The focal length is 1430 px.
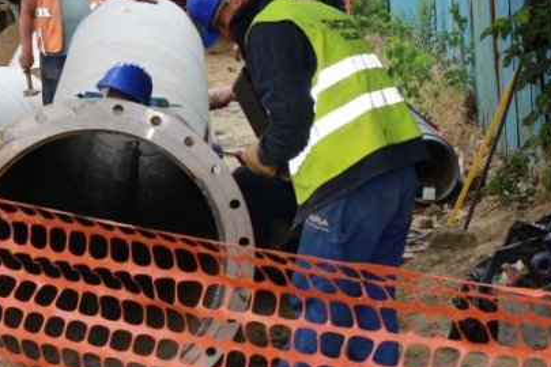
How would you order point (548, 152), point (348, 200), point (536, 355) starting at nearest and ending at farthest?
1. point (536, 355)
2. point (348, 200)
3. point (548, 152)

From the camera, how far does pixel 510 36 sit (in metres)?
7.93

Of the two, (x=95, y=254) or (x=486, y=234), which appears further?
(x=486, y=234)

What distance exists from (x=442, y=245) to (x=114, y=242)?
6.21 feet

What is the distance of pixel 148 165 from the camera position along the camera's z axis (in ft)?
23.2

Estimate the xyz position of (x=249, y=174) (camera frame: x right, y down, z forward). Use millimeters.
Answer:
(-117, -40, 6432)

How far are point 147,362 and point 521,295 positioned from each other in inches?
41.0

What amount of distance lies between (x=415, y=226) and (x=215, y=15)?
324 centimetres

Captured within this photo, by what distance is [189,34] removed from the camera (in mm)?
8182

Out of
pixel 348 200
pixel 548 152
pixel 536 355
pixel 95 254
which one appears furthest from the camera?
pixel 548 152

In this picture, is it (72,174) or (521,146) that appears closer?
(72,174)

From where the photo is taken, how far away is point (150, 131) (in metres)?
5.09

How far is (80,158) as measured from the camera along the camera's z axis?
707cm

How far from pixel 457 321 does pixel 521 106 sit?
3.22 m

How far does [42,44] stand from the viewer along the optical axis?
8.03 meters

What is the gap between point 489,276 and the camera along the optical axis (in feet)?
19.5

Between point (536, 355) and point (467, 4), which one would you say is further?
point (467, 4)

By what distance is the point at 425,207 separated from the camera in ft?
27.7

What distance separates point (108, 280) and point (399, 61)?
13.0ft

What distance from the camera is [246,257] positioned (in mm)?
4023

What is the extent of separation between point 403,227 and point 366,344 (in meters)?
0.49

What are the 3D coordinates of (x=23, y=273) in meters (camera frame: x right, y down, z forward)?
(-0.68, 0.24, 3.81)

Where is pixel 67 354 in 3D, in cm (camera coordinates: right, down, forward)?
(-84, 69, 574)
